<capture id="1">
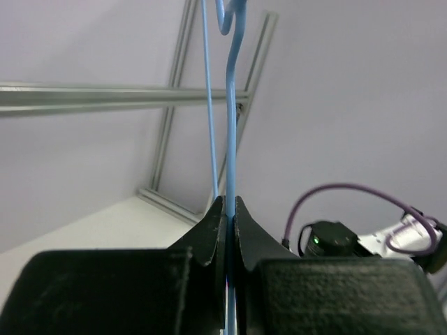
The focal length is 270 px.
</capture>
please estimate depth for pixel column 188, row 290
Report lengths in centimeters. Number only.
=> 4.0
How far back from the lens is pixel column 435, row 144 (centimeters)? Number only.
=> 67.9
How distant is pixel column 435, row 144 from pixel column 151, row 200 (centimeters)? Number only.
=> 91.6
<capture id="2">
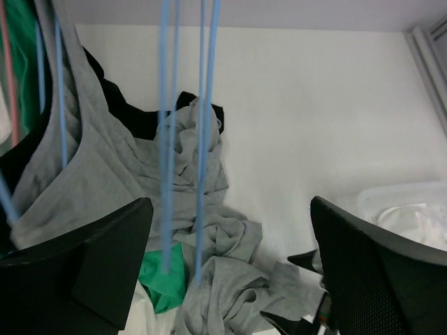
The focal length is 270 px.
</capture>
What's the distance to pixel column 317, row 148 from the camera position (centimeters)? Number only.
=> 61.1
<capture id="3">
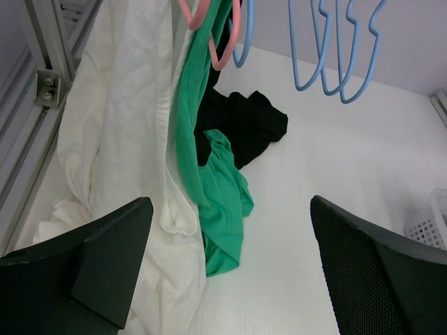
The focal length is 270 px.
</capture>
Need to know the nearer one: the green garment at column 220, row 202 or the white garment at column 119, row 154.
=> white garment
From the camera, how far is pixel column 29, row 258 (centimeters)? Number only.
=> 6.6
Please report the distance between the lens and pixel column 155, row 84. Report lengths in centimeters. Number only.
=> 19.5
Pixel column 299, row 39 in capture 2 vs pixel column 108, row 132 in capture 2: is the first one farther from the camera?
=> yes
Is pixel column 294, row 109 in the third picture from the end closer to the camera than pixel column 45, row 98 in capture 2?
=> no
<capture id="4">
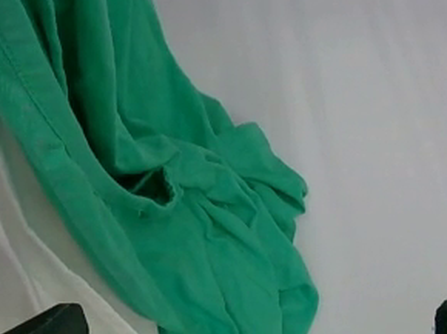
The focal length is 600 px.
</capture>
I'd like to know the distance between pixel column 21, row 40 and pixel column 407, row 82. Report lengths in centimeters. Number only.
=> 43.2
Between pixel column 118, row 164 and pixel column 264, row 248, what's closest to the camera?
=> pixel column 118, row 164
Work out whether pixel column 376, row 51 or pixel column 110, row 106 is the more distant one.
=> pixel column 376, row 51
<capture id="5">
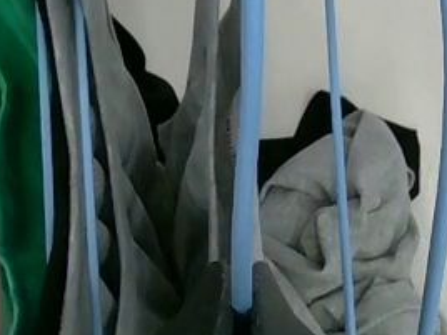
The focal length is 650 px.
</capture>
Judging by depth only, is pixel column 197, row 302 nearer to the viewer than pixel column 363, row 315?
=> yes
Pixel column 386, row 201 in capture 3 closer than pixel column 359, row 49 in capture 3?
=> yes
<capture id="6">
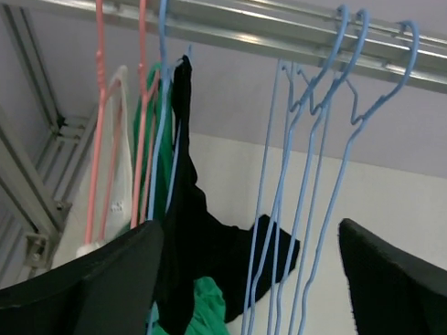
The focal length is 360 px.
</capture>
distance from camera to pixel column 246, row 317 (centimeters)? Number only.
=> 60.3
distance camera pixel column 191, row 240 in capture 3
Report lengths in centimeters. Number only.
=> 35.7
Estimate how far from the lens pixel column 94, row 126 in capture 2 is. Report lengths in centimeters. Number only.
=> 31.0
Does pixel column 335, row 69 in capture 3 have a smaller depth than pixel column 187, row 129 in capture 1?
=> yes
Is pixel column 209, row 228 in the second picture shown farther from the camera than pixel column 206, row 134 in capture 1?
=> no
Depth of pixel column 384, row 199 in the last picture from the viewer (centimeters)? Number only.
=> 79.3
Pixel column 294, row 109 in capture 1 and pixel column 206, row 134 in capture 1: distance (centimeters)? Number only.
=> 33.6
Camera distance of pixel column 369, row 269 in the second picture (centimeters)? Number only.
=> 8.4
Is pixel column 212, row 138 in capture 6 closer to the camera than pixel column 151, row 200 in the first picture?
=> yes
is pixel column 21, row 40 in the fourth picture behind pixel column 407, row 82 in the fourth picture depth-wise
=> no
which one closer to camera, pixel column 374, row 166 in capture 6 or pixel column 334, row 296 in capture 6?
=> pixel column 334, row 296 in capture 6
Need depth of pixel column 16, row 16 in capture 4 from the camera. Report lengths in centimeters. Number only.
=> 17.3
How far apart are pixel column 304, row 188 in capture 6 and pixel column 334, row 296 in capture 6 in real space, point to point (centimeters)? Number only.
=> 23.2
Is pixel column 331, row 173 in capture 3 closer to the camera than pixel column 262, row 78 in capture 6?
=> yes
